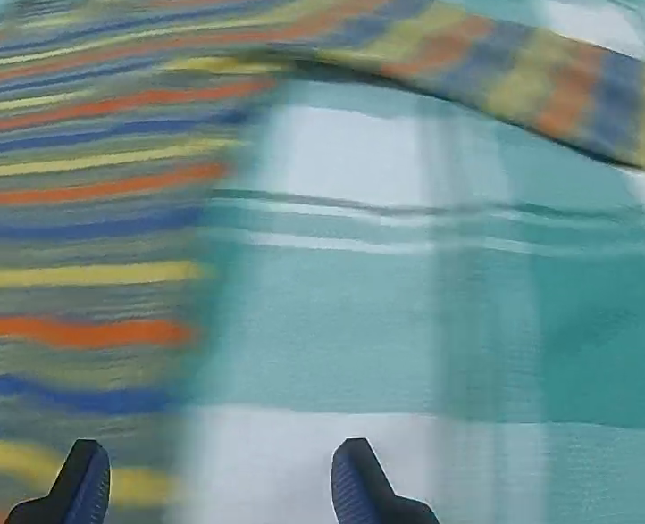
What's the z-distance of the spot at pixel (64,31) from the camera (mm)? 406mm
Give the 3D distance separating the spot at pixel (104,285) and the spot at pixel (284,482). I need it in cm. 10.9cm
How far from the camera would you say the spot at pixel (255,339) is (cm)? 19.2cm
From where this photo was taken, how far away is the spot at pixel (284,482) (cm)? 15.7cm
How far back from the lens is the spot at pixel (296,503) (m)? 0.153m
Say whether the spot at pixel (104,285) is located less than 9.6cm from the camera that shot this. no
